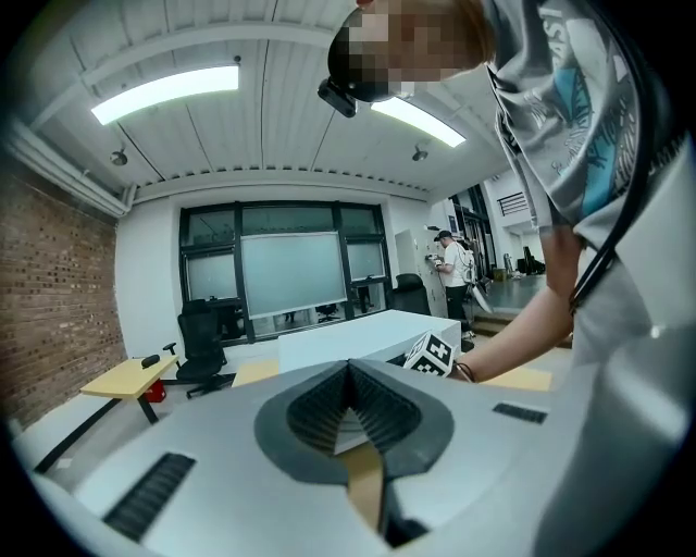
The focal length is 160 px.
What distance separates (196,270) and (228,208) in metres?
1.172

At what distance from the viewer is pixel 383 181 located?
3129 millimetres

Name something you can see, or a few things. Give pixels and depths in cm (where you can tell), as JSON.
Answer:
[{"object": "office chair", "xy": [201, 332], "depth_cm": 157.1}, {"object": "yellow desk", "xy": [121, 380]}]

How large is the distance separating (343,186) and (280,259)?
172.4 centimetres

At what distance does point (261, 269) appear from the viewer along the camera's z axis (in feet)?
8.020

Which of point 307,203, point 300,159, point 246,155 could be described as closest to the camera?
point 246,155

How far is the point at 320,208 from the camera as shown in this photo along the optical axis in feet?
9.578

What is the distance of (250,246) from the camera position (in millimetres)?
2395

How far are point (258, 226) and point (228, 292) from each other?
3.877 ft

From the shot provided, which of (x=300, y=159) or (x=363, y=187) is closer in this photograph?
(x=300, y=159)

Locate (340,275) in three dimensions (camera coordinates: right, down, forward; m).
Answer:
(-0.147, -0.040, 2.959)

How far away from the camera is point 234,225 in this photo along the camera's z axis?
7.703 ft

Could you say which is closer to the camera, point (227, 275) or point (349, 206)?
point (227, 275)

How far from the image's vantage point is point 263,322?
2.556m

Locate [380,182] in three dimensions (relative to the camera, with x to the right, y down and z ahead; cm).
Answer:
(64.6, -199.9, 310.1)

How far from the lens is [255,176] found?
6.991 ft

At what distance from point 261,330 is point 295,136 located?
3042 millimetres

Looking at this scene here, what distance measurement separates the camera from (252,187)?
2.196 meters
